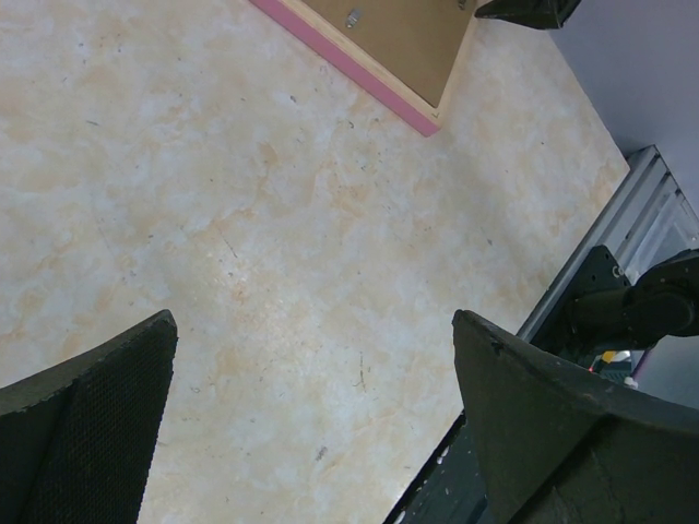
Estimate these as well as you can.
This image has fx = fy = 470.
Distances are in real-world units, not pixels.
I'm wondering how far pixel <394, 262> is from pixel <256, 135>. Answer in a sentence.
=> Measured in 3D, the distance from pixel <256, 135> to pixel <394, 262> is 157 mm.
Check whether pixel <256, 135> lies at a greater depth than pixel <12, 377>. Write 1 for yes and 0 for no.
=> 1
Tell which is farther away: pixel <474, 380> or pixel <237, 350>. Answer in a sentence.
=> Of pixel <474, 380> and pixel <237, 350>, the one sitting further away is pixel <237, 350>.
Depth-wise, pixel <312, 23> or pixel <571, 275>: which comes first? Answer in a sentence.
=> Of pixel <312, 23> and pixel <571, 275>, nearest the camera position is pixel <312, 23>.
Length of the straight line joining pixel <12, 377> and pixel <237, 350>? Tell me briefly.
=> The distance from pixel <12, 377> to pixel <237, 350> is 136 mm.
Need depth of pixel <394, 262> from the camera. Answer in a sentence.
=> The estimated depth of pixel <394, 262> from the camera is 414 mm.
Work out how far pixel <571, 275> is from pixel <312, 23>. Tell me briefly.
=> As the crow flies, pixel <571, 275> to pixel <312, 23> is 372 mm.
